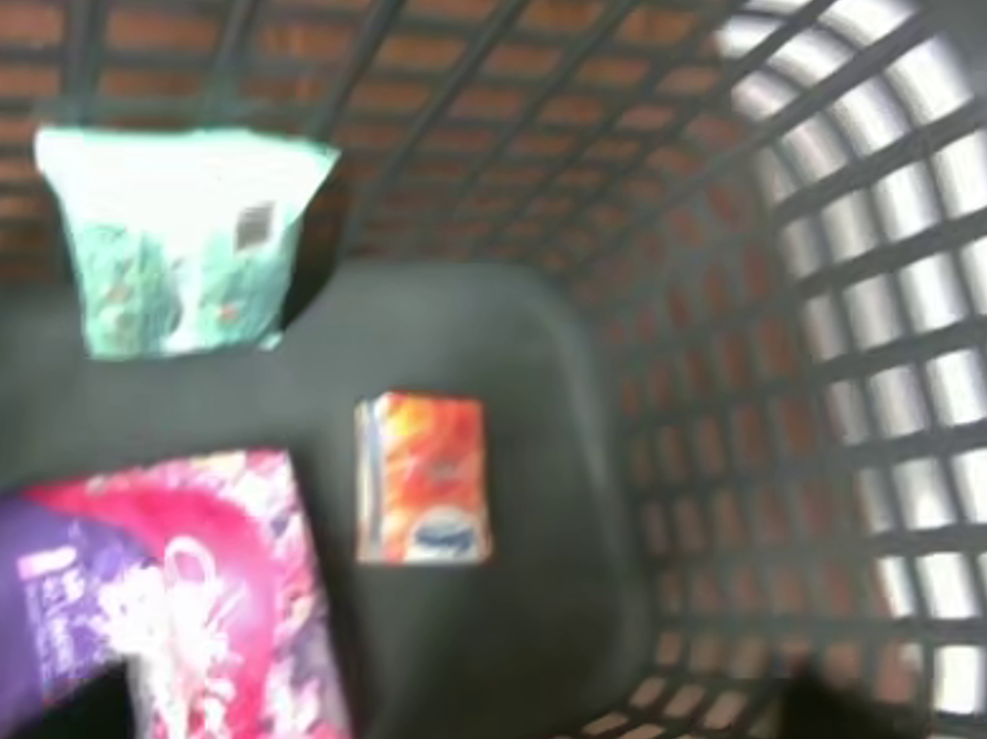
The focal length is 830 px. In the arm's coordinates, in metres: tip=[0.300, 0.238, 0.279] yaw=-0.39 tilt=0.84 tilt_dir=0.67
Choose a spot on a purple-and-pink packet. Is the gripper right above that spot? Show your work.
Purple-and-pink packet: pixel (145, 633)
Spot straight below the gripper: (155, 642)
Gap right in the picture: about -0.003 m
Gap up in the picture: about 0.002 m
Picture right, in the arm's axes = (cos(yaw), sin(yaw)) = (cos(-0.39), sin(-0.39)) = (0.925, -0.380)
Picture up, in the arm's axes = (-sin(yaw), cos(yaw)) = (0.380, 0.925)
Move = gap right * picture right + gap up * picture up = -0.003 * (0.925, -0.380) + 0.002 * (0.380, 0.925) = (-0.002, 0.003) m
Target = tip + move = (0.300, 0.238) + (-0.002, 0.003) = (0.298, 0.241) m
Length of the move = sqrt((-0.002)^2 + 0.003^2) = 0.004 m
Lined up (within 0.02 m)? 0.004 < 0.02, so yes
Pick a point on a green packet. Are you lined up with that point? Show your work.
Green packet: pixel (186, 236)
Spot straight below the gripper: (155, 642)
Gap right in the picture: about -0.008 m (measured parallel to the ground, though from here the point appears right of the landing spot)
Gap up in the picture: about 0.124 m
Picture right, in the arm's axes = (cos(yaw), sin(yaw)) = (cos(-0.39), sin(-0.39)) = (0.925, -0.380)
Picture up, in the arm's axes = (-sin(yaw), cos(yaw)) = (0.380, 0.925)
Move = gap right * picture right + gap up * picture up = -0.008 * (0.925, -0.380) + 0.124 * (0.380, 0.925) = (0.040, 0.118) m
Target = tip + move = (0.300, 0.238) + (0.040, 0.118) = (0.340, 0.356) m
Length of the move = sqrt(0.040^2 + 0.118^2) = 0.125 m
Lined up (within 0.02 m)? 0.125 >= 0.02, so no
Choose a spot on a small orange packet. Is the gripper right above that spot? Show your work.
Small orange packet: pixel (416, 477)
Spot straight below the gripper: (155, 642)
Gap right in the picture: about 0.107 m
Gap up in the picture: about 0.068 m
Picture right, in the arm's axes = (cos(yaw), sin(yaw)) = (cos(-0.39), sin(-0.39)) = (0.925, -0.380)
Picture up, in the arm's axes = (-sin(yaw), cos(yaw)) = (0.380, 0.925)
Move = gap right * picture right + gap up * picture up = 0.107 * (0.925, -0.380) + 0.068 * (0.380, 0.925) = (0.125, 0.022) m
Target = tip + move = (0.300, 0.238) + (0.125, 0.022) = (0.425, 0.260) m
Length of the move = sqrt(0.125^2 + 0.022^2) = 0.127 m
Lined up (within 0.02 m)? 0.127 >= 0.02, so no
